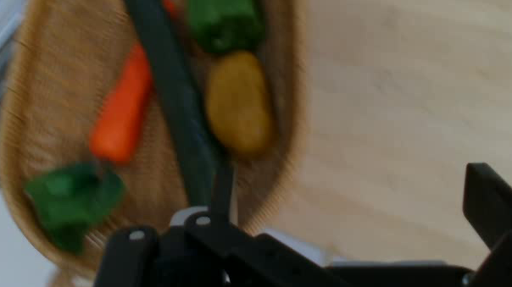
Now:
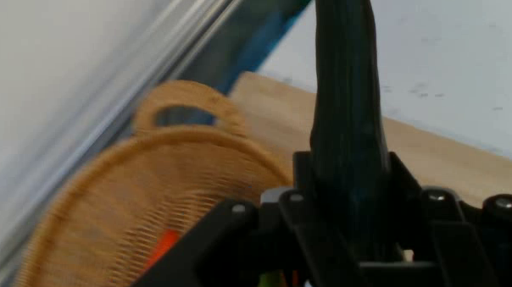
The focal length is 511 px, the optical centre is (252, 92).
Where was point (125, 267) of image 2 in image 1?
[111, 38]
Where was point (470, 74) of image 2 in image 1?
out of view
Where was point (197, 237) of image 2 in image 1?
on the gripper
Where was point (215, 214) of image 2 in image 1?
on the gripper
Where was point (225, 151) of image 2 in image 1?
out of view
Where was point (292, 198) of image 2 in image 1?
on the gripper
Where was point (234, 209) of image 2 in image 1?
on the gripper
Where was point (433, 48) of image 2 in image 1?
out of view
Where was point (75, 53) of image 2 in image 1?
out of view
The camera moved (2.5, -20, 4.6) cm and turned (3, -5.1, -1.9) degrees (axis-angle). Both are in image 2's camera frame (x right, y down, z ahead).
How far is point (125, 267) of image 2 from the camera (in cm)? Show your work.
Same point in image 1: (111, 38)
Lens distortion: small
Without the rotation = (111, 38) rotated by (-3, 5.1, 1.9) degrees = (161, 62)
Parallax in y = 62 - 267 = -205 px
Pixels from centre = 62 - 92 = -30 px
Depth = (focal length * move down - pixels from centre * move ahead) / parallax = (511 * (-20) - (-30) * 4.6) / (-205) = (-10220 - (-138)) / (-205) = -10082 / (-205) = 49.2 cm
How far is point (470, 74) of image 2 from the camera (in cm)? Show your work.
Same point in image 1: out of view, so can't triangulate
Depth by eye: about 53.9 cm
